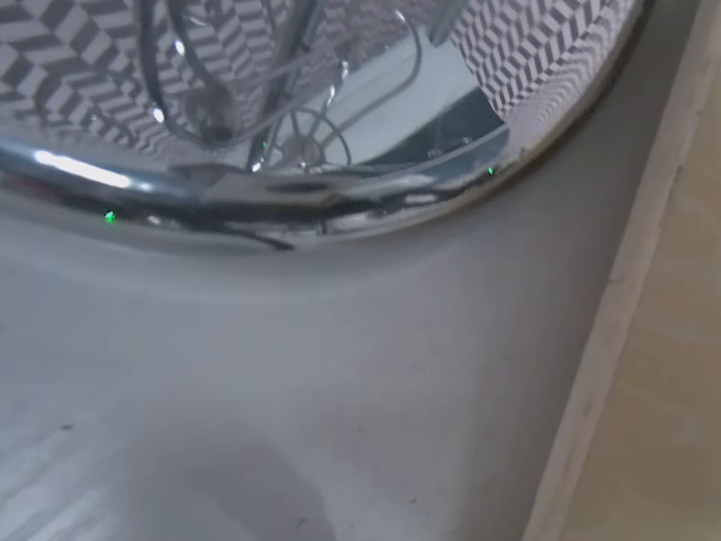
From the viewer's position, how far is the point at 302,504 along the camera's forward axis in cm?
9.8

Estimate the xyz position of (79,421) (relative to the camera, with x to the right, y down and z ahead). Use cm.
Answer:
(-4.3, 2.4, 9.5)

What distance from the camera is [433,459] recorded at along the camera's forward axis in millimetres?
102

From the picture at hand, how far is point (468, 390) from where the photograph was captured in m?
0.104

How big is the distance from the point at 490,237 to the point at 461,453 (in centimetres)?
4.5

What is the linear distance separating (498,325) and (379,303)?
1.07 inches

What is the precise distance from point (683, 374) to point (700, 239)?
0.029 m

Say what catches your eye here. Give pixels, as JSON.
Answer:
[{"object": "chrome wire rack", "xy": [175, 190]}]

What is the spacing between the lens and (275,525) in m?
0.097

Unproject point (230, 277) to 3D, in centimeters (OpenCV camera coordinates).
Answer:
(-2.1, 0.2, 9.8)

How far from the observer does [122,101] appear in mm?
91

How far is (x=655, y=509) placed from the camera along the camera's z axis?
0.093m

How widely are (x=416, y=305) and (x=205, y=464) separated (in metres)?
0.047

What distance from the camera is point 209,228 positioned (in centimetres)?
9.4

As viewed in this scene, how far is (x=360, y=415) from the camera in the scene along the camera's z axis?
100mm
